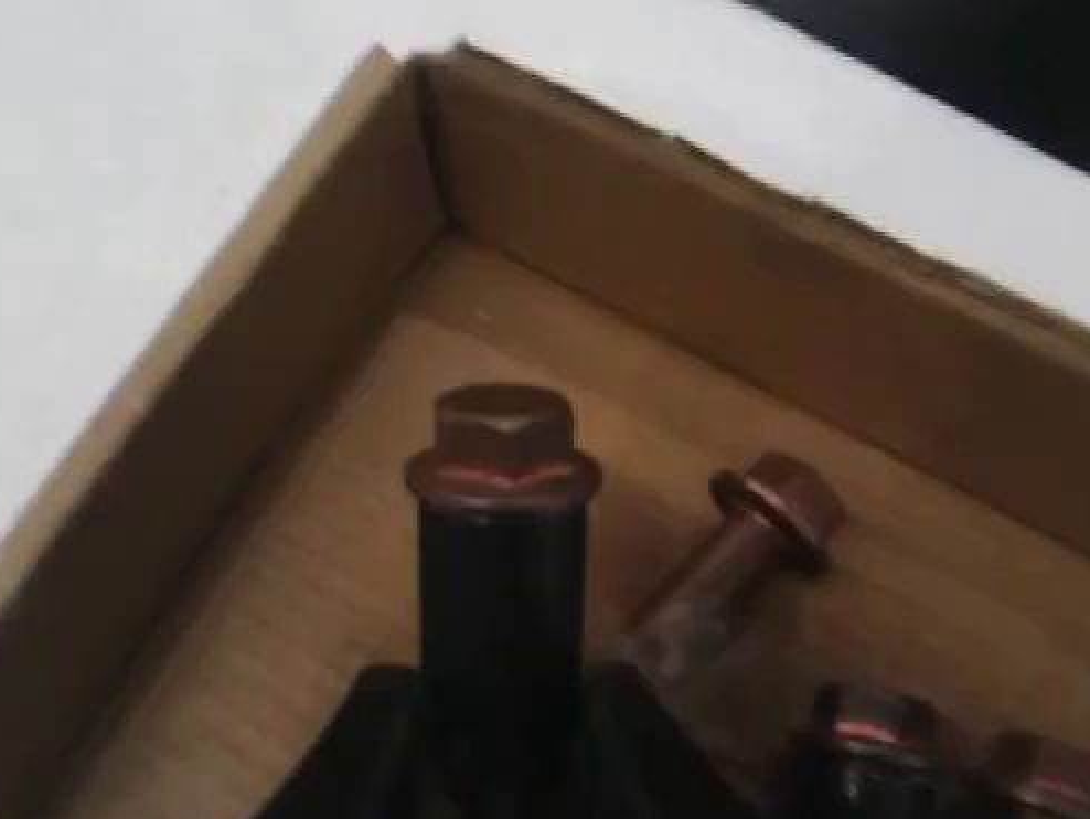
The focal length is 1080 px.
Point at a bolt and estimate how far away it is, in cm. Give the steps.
Location: (784, 513)
Opposite edges: (678, 677), (801, 462)
Span in the image = √((801 − 678)² + (677 − 462)²) = 248 px
True span ≈ 3.7 cm
Depth = focal length × true span / span in the image = 1080 × 3.7 / 248 = 16.1 cm
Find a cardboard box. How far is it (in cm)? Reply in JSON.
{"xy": [468, 221], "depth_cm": 17.9}
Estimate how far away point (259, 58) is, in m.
0.20
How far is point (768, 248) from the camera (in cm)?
14.5
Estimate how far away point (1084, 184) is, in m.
0.20
